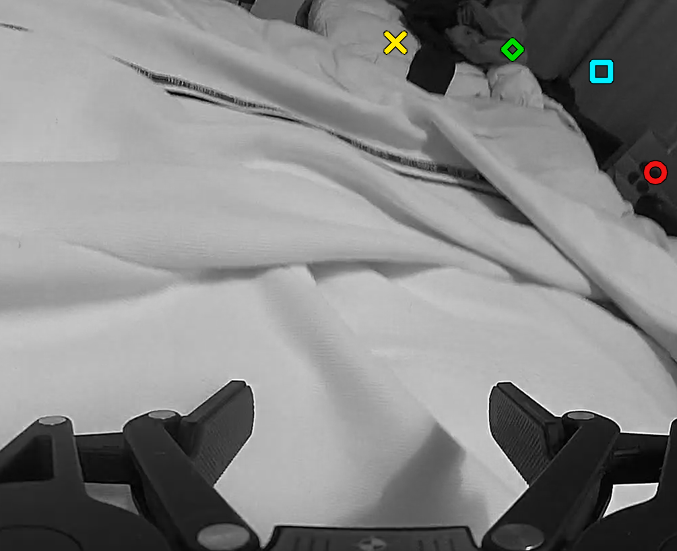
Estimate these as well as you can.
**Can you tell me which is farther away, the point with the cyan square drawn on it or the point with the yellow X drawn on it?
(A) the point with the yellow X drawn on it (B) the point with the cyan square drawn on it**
B

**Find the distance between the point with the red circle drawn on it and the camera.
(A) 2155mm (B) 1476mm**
B

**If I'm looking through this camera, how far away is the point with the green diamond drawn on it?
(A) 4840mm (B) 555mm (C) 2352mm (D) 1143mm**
D

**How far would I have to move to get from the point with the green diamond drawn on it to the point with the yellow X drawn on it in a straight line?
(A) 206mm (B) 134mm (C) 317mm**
C

